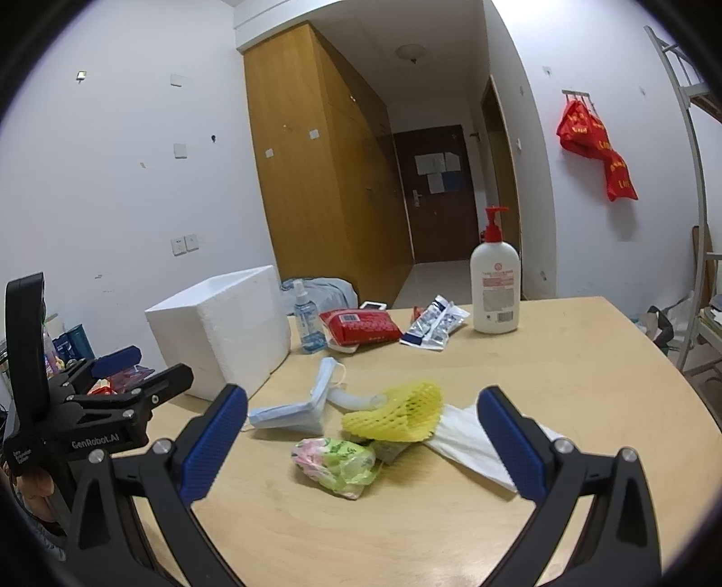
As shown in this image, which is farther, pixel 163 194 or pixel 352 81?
pixel 352 81

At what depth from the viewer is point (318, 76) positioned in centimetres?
133.9

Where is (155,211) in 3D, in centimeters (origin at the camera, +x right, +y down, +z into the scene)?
(-98.8, -45.9, 98.8)

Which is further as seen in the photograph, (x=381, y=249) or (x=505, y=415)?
(x=381, y=249)

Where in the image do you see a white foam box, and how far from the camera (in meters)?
(221, 325), 0.331 meters

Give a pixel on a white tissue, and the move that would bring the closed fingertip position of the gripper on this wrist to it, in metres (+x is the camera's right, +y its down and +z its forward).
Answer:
[469,444], offset (0.094, 0.086, 0.081)

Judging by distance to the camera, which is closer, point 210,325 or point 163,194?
point 210,325

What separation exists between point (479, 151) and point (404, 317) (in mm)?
3662

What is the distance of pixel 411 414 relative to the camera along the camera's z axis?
0.662 ft

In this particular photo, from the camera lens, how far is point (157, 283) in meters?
1.029

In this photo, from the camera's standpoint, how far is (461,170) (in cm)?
345.3

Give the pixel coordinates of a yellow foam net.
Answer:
(401, 413)

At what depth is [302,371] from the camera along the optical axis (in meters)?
0.426

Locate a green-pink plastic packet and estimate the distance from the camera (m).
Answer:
(336, 465), 0.218 m

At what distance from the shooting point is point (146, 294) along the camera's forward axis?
0.972 m

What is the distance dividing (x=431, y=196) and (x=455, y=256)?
96.7 cm

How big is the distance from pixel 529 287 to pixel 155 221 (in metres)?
2.523

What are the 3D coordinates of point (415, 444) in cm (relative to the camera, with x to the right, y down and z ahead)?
(5.3, 13.7, 24.9)

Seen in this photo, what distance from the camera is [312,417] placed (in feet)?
0.890

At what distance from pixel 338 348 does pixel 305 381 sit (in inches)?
3.18

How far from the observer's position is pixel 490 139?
2301 millimetres
